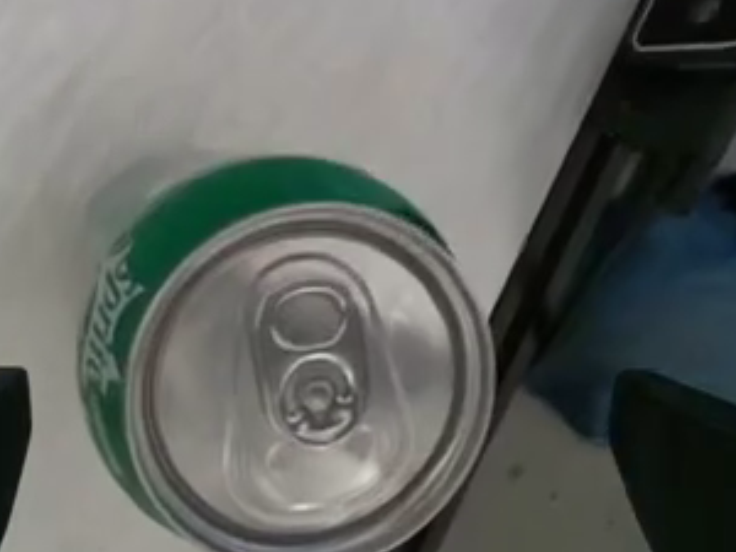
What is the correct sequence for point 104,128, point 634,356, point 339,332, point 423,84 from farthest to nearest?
point 634,356 > point 423,84 > point 104,128 > point 339,332

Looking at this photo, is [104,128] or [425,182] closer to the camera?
[104,128]

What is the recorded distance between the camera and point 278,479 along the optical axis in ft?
0.361

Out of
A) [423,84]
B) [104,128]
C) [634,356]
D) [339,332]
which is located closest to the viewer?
[339,332]

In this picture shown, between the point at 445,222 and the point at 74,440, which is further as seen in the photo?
the point at 445,222

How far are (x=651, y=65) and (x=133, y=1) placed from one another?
155 millimetres

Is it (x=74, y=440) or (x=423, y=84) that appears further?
(x=423, y=84)

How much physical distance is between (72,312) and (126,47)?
0.077 m

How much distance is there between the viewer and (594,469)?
11.81 inches

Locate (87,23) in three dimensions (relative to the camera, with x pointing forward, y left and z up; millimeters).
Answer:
(207, 77, 70)

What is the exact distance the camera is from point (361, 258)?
0.110 metres

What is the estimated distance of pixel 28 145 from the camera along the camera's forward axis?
0.677 ft

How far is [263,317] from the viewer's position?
0.107 m

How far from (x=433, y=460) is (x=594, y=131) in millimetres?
179

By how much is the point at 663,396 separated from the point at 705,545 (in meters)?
0.017

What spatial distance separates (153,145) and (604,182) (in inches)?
5.64

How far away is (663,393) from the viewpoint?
4.00 inches

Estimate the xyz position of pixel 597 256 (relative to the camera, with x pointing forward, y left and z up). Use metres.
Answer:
(0.271, -0.071, 0.006)

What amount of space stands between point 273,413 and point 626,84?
19.7 centimetres

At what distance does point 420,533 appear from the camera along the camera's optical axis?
277mm

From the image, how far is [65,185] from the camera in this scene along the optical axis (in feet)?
0.696

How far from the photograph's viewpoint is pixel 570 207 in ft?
0.892

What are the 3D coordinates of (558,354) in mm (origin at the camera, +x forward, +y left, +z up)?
(279, -61, -26)
